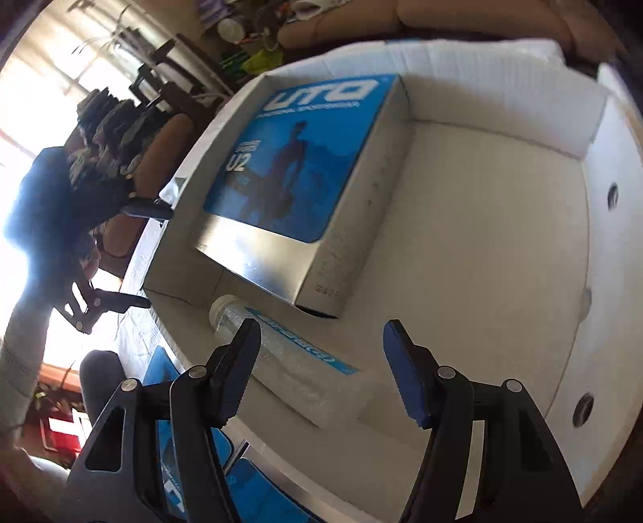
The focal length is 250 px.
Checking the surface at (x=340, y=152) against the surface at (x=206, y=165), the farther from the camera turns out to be the surface at (x=206, y=165).
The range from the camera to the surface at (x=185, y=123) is 88 cm.
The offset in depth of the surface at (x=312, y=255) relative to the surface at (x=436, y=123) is -7 cm.
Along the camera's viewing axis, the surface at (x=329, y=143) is 18 cm out.
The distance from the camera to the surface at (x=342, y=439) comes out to 12 cm.
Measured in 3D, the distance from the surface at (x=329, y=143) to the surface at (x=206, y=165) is 15 cm.
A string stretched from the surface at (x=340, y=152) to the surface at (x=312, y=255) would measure 8 cm.
